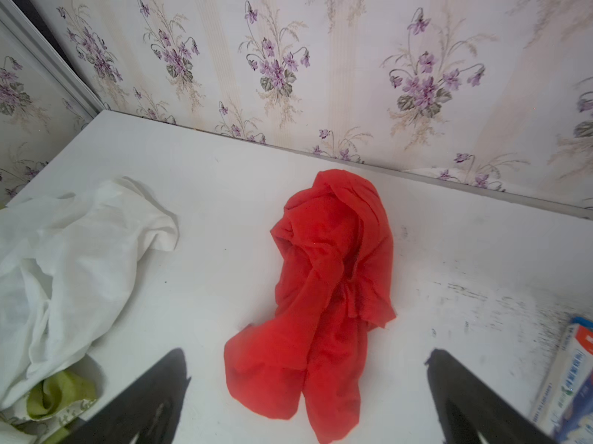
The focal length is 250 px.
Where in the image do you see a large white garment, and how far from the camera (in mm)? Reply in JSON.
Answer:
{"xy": [41, 261], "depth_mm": 363}

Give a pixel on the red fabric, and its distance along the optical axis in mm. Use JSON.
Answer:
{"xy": [329, 292], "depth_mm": 231}

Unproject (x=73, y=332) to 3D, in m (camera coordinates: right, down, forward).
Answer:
(-0.274, 0.128, 0.318)

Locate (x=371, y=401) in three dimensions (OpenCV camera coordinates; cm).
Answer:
(8.5, 18.9, 27.9)

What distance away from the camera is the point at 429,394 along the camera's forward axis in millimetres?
273

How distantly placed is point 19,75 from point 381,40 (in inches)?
28.72

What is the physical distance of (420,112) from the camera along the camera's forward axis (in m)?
0.365

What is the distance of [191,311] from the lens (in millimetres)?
360

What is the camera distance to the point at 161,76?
0.517 meters

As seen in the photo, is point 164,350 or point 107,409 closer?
point 107,409

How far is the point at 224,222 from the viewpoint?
0.423 m

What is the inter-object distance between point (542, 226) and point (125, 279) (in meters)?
0.595

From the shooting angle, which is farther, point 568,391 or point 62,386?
point 62,386

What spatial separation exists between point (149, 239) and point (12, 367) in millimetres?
192

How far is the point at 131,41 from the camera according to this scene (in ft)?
1.608

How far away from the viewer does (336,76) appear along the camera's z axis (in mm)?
377

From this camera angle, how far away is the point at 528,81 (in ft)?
0.937

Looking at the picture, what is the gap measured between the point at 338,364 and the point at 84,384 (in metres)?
0.317

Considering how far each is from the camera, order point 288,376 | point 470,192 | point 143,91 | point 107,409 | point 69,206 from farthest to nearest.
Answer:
1. point 143,91
2. point 69,206
3. point 470,192
4. point 288,376
5. point 107,409
